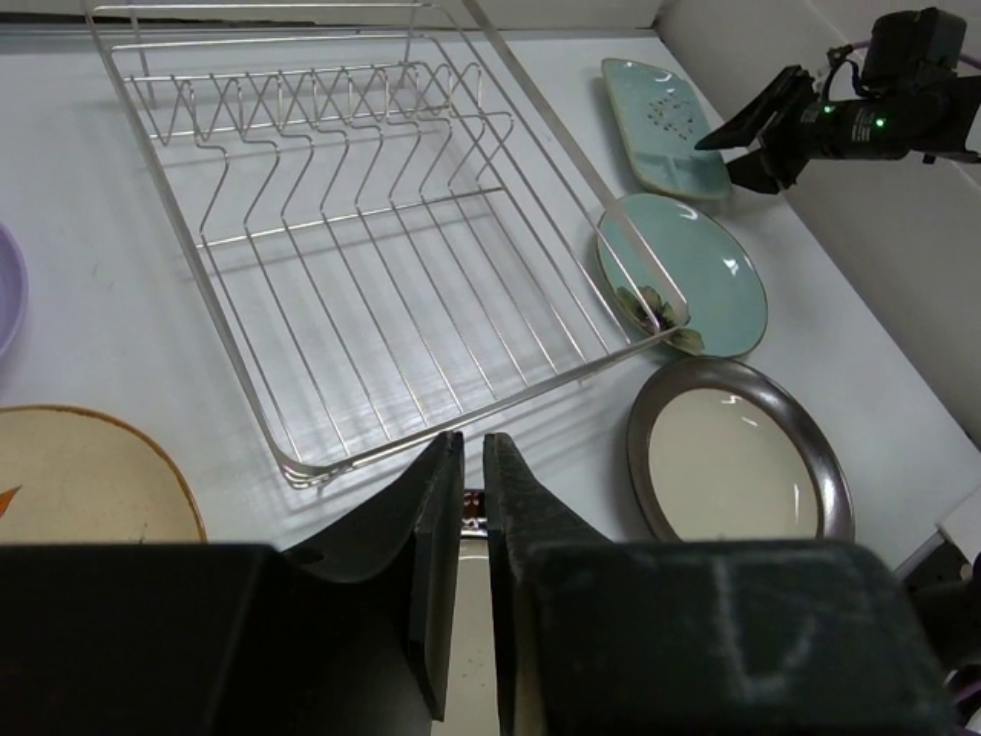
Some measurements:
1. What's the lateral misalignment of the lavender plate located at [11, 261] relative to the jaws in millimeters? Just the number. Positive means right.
-310
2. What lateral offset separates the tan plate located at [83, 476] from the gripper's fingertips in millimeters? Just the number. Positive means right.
-236
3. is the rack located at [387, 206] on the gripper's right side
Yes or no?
no
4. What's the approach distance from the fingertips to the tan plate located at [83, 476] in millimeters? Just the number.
94
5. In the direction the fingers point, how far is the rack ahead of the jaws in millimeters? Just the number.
371
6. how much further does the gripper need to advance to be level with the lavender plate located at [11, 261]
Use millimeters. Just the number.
223
